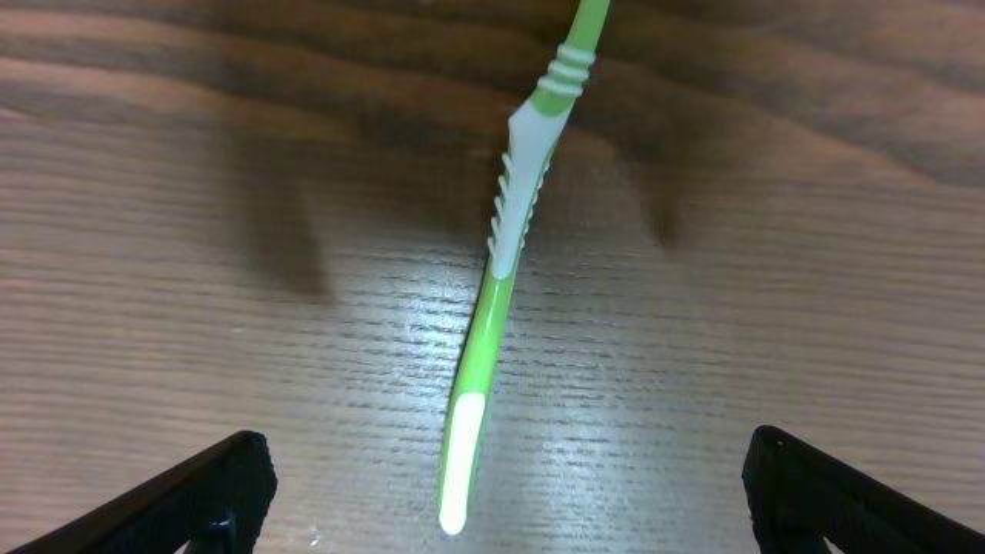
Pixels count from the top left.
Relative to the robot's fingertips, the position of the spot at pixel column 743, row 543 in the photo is lower.
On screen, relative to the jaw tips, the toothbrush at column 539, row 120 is higher.
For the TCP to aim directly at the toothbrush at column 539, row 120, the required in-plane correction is 1.0 cm to the right and 5.6 cm up.
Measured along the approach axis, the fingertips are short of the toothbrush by 3.6 cm.
